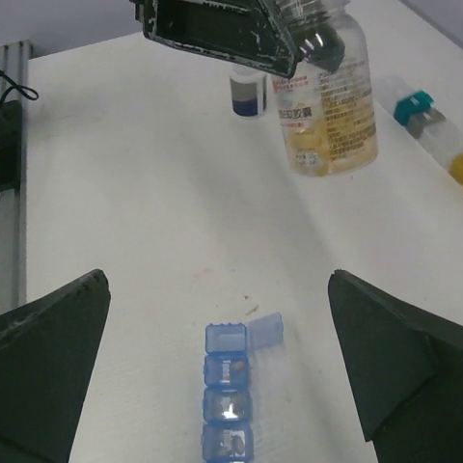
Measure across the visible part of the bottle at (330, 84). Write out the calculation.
Real size ≈ 4.8 cm
Opposite edges: (275, 91), (369, 80)
Size in the image = √((369 - 275)² + (91 - 80)²) = 95 px
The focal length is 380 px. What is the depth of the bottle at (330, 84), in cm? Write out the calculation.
Distance from the camera = focal length · real size / size in the image = 380 · 4.8 / 95 = 19.2 cm
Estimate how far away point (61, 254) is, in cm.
44.3
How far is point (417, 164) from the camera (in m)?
0.472
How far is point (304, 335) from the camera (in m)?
0.363
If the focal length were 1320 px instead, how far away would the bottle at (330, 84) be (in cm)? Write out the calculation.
Distance from the camera = focal length · real size / size in the image = 1320 · 4.8 / 95 = 66.7 cm
